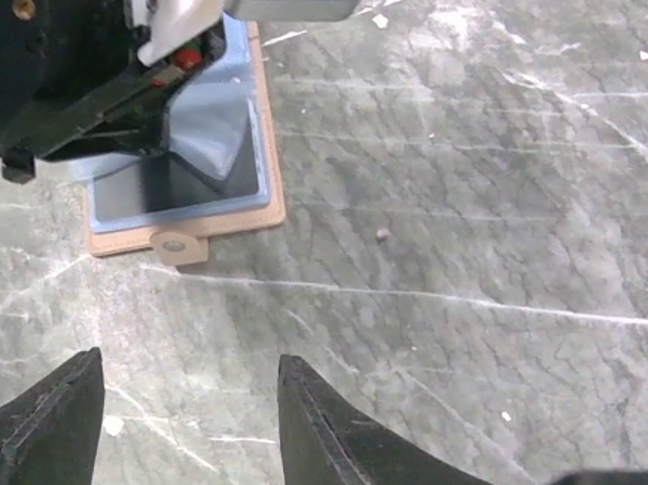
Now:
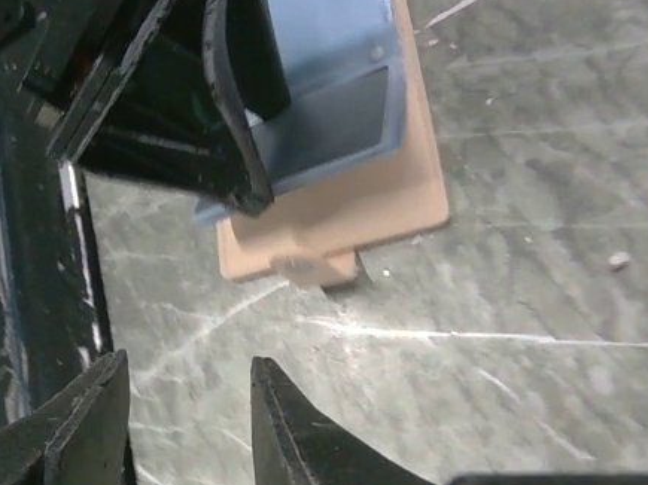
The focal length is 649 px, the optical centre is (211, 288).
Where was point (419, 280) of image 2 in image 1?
[244, 240]
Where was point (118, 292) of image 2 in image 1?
out of view
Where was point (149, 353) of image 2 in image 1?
out of view
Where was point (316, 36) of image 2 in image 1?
hidden
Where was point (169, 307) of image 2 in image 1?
[18, 251]
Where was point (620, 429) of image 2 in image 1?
[376, 350]
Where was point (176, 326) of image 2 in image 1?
[25, 269]
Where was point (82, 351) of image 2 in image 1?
out of view
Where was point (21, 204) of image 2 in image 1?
out of view
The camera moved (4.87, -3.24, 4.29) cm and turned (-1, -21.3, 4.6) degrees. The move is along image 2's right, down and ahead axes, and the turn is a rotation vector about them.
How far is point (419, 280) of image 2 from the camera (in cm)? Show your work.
Same point in image 1: (244, 240)
Lens distortion: small
Without the rotation = (244, 240) rotated by (1, 21.3, -4.6) degrees = (498, 210)
Parallax in x = 498 - 419 = 79 px
Pixels from centre = 498 - 211 = 287 px
Depth = (focal length * move right - pixels from centre * move ahead) / parallax = (649 * 4.87 - 287 * 4.29) / 79 = (3160.63 - 1231.23) / 79 = 1929.4 / 79 = 24.4 cm
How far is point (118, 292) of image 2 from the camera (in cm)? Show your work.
Same point in image 1: out of view, so can't triangulate
Estimated depth: about 34.0 cm
